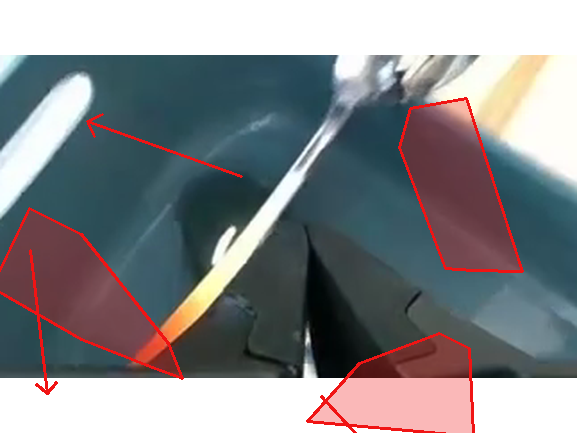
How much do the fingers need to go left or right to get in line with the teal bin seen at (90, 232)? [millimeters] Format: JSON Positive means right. {"right_mm": -60}
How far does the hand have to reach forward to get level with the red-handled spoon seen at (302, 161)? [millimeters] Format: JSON {"estimate_mm": 46}
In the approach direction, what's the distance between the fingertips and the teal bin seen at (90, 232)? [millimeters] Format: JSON {"estimate_mm": 60}
